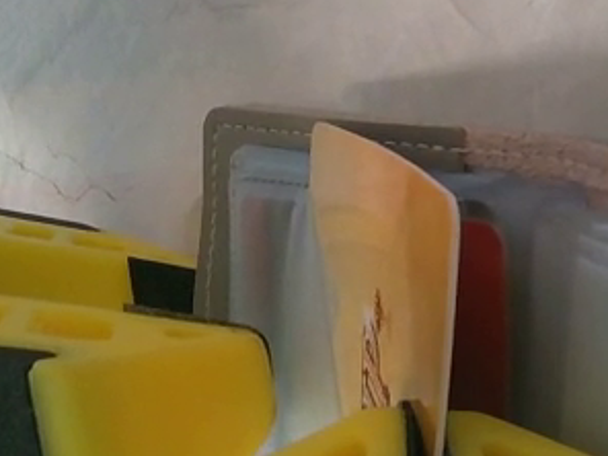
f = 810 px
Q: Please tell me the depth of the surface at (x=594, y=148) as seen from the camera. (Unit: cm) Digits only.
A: 9
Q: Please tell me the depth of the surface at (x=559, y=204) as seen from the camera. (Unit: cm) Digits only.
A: 9
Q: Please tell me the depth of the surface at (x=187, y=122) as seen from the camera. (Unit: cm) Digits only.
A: 16
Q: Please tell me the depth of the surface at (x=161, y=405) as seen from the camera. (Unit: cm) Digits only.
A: 11
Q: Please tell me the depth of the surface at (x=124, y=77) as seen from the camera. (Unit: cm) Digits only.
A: 18
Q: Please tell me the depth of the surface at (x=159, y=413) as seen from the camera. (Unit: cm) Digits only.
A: 11
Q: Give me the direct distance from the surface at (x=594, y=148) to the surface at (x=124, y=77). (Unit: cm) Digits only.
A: 11
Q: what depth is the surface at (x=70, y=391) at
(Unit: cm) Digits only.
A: 10
